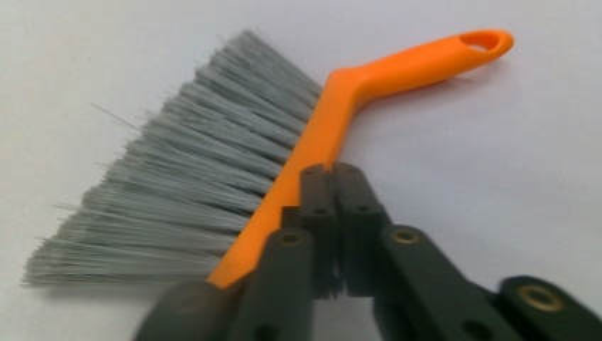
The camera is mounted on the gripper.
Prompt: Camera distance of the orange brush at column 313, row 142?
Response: 4.6 inches

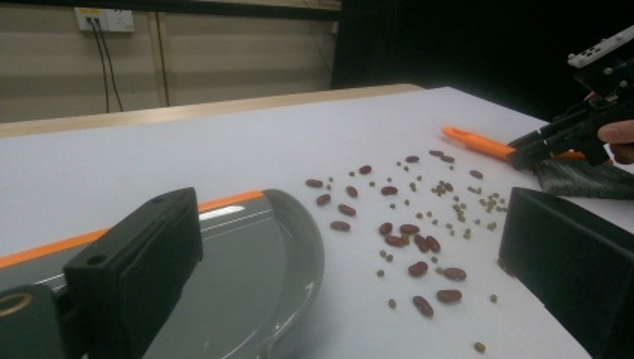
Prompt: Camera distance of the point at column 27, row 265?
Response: 7.2 inches

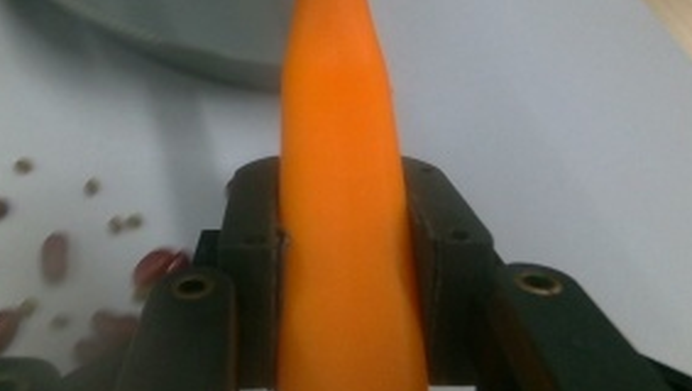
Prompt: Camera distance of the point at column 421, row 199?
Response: 3.5 inches

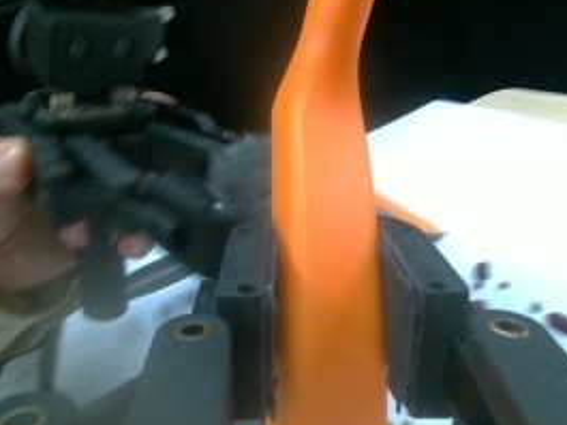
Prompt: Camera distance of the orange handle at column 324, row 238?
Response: 3.5 inches

